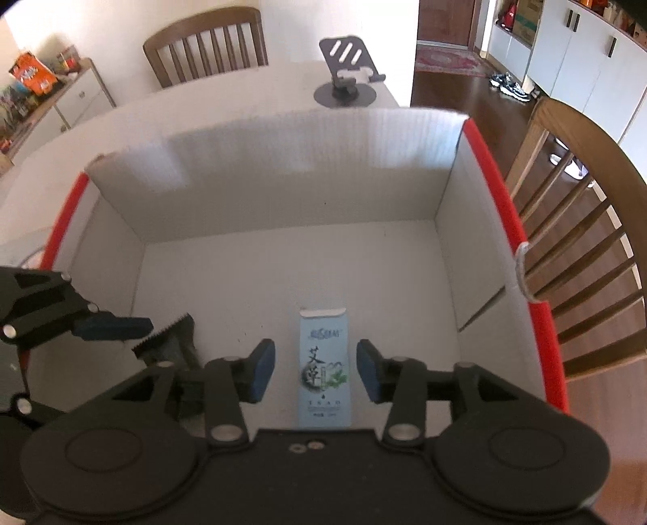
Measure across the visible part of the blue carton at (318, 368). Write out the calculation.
Actual size ≈ 2.4 cm
Endpoints: (299, 368), (349, 368)
Apparent size = 349 − 299 = 50 px
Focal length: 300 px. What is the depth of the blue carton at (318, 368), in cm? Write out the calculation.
Distance from the camera = focal length × actual size / apparent size = 300 × 2.4 / 50 = 14.4 cm
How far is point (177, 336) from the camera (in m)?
0.196
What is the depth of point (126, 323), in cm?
16.4
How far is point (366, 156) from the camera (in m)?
0.184
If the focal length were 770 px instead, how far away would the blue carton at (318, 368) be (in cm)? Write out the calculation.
Distance from the camera = focal length × actual size / apparent size = 770 × 2.4 / 50 = 37.0 cm
